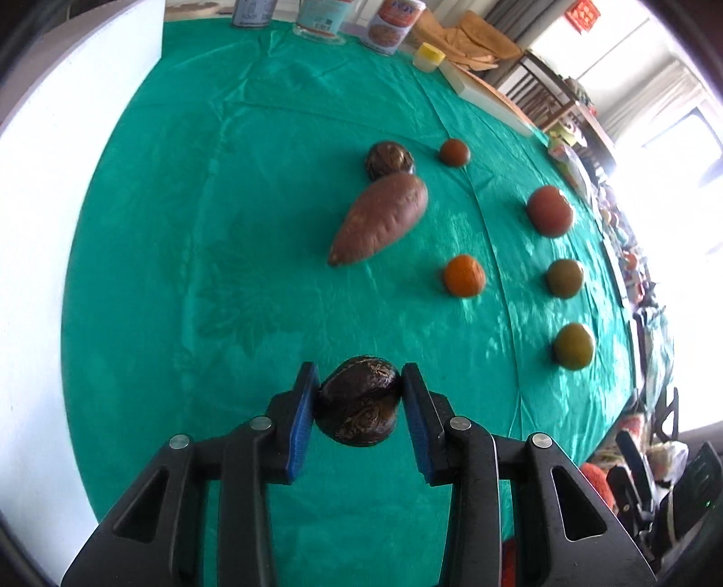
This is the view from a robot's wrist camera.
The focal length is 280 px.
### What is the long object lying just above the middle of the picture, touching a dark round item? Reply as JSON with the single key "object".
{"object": "sweet potato"}

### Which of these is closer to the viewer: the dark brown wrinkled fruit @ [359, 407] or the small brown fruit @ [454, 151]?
The dark brown wrinkled fruit

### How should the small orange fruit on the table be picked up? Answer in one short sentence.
Grip it gently around its sides so it doesn't get squashed or roll away.

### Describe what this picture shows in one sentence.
A black two-fingered gripper holds a dark, roundish object over a green-covered table with various fruits and vegetables, while containers stand at the far end.

